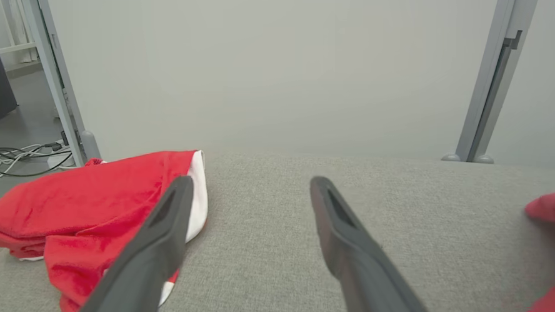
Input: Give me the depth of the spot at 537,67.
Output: That's 23.5 inches.
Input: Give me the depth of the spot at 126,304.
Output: That's 2.5 inches.
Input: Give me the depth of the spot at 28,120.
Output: That's 61.0 inches.
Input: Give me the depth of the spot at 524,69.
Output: That's 23.7 inches.
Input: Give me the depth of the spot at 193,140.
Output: That's 31.2 inches.
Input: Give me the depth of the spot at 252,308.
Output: That's 8.4 inches.
